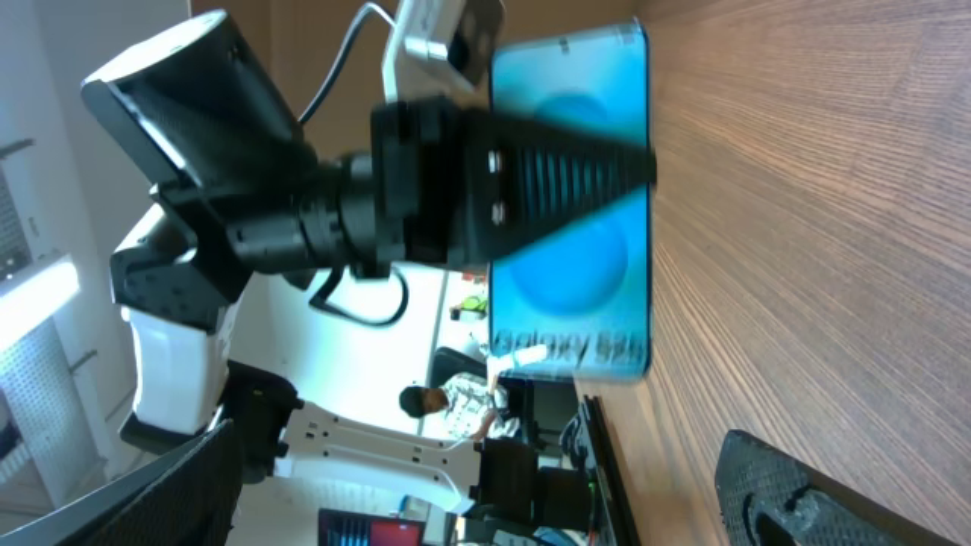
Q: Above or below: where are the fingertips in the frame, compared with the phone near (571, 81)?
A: Below
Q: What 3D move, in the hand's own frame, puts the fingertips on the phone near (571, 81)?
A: Right 37 mm, then up 58 mm, then forward 148 mm
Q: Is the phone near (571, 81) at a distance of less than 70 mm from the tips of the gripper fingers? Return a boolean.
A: False
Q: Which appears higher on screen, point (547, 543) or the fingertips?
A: The fingertips
